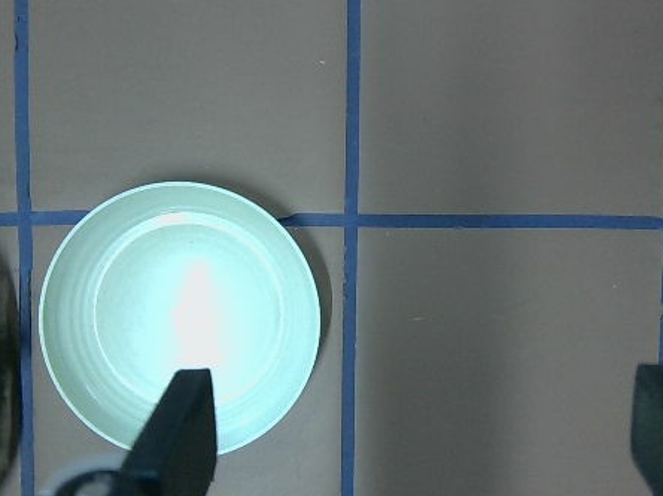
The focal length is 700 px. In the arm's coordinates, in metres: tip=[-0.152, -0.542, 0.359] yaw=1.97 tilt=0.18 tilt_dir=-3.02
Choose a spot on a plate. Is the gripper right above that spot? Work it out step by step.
Plate: pixel (176, 276)
Going straight down, the gripper lands at: (376, 250)
Error right in the image ~ -0.146 m
Error up in the image ~ -0.015 m
Image right, in the arm's axes = (cos(yaw), sin(yaw)) = (cos(1.97), sin(1.97)) = (-0.389, 0.921)
Image up, in the arm's axes = (-sin(yaw), cos(yaw)) = (-0.921, -0.389)
Move = error right * image right + error up * image up = -0.146 * (-0.389, 0.921) + (-0.015) * (-0.921, -0.389) = (0.071, -0.129) m
New position = tip + move = (-0.152, -0.542) + (0.071, -0.129) = (-0.081, -0.671) m
Length of the move = sqrt(0.071**2 + (-0.129)**2) = 0.147 m
Lined up (within 0.02 m)? 0.147 >= 0.02, so no
